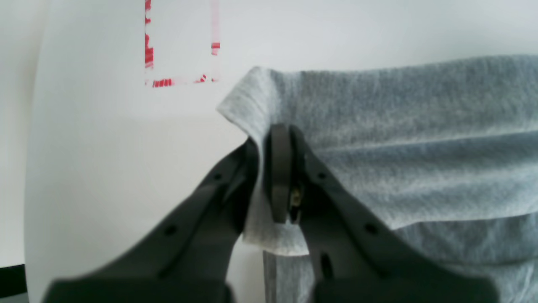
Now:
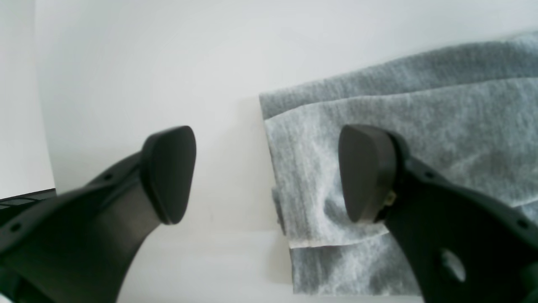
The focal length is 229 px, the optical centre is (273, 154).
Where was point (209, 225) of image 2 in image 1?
out of view
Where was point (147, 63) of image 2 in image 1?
[151, 179]
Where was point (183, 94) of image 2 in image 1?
hidden
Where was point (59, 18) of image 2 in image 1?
[63, 113]
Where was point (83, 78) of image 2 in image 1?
[76, 179]
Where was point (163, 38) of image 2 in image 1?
[172, 160]
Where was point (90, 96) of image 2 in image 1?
[80, 199]
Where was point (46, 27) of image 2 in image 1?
[46, 118]
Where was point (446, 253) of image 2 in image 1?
on the gripper
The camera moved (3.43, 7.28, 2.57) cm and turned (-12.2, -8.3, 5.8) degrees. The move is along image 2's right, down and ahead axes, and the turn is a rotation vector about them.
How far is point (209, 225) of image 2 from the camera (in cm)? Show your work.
Match in image 1: out of view, so can't triangulate
Estimated depth ~ 21.1 cm
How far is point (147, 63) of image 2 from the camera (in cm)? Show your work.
Match in image 1: (151, 179)
Lens distortion: small
Corrected for the turn = (151, 179) rotated by (12.2, 8.3, -5.8) degrees = (192, 140)
Parallax in y = 140 - 63 = 77 px
Pixels from centre = 140 - 154 = -14 px
Depth = (focal length * move down - pixels from centre * move ahead) / parallax = (229 * 7.28 - (-14) * 2.57) / 77 = (1667.12 - (-35.98)) / 77 = 1703.1 / 77 = 22.1 cm
